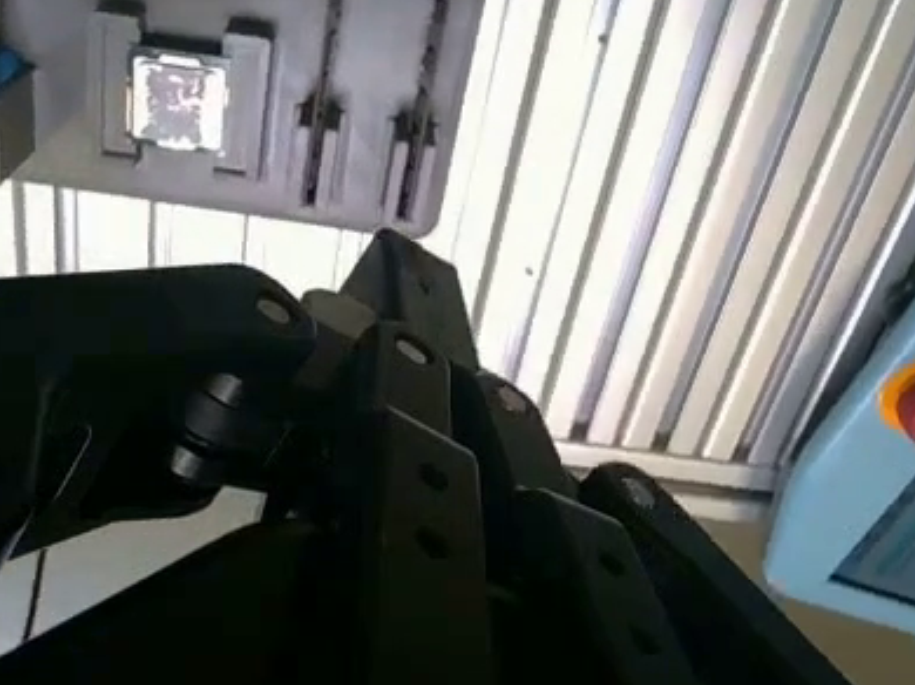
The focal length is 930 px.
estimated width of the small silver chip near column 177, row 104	3.4 centimetres
